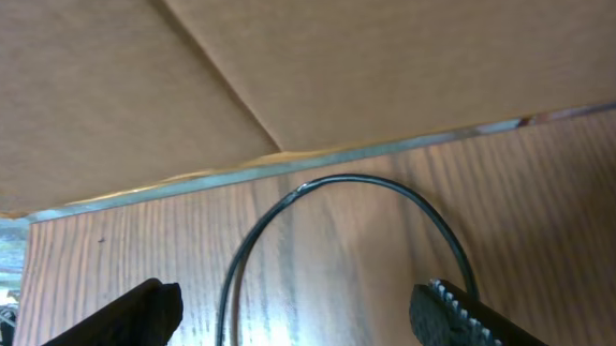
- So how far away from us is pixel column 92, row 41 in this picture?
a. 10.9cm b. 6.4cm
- a
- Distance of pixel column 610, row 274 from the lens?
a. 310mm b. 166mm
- b
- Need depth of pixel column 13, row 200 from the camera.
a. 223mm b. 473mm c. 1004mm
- a
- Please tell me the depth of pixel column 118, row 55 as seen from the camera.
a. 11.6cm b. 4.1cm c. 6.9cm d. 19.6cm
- a
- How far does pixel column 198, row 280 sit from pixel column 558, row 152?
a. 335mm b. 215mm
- b
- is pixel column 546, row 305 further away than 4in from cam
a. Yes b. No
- a
